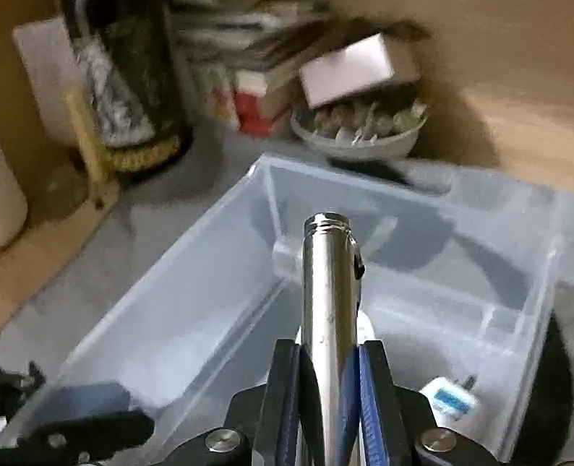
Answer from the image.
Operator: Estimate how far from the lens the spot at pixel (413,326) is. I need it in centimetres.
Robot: 23.2 cm
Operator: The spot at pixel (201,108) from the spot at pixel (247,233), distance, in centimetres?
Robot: 16.2 cm
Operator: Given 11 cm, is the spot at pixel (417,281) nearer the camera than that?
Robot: no
